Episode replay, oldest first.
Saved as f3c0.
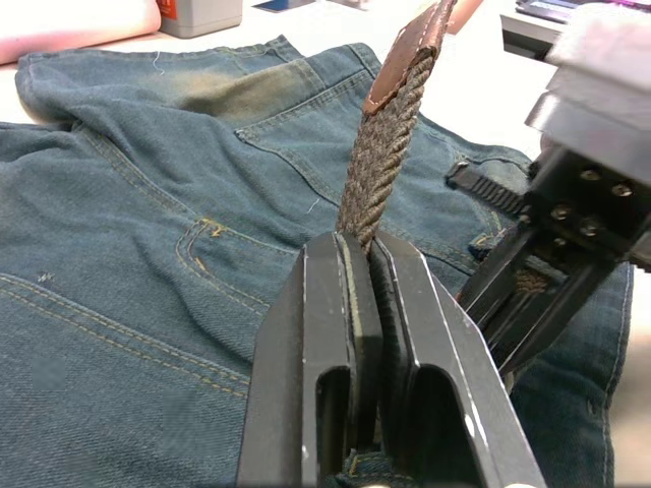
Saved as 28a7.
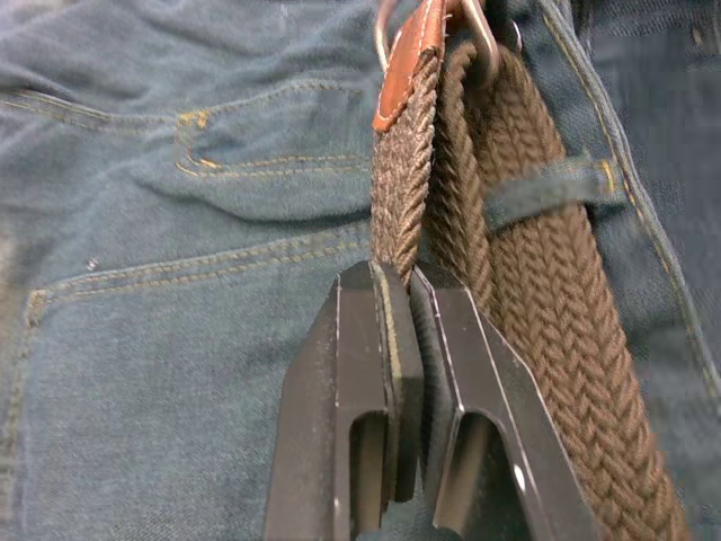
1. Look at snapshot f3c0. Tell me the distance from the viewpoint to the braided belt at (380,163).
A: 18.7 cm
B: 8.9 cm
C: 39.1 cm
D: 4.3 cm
B: 8.9 cm
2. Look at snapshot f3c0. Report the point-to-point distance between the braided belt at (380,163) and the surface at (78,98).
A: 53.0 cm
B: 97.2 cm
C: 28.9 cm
C: 28.9 cm
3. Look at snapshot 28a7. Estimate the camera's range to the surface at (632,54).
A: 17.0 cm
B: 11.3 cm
A: 17.0 cm
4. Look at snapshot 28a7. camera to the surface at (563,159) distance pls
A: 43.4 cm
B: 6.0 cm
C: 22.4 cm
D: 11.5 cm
D: 11.5 cm
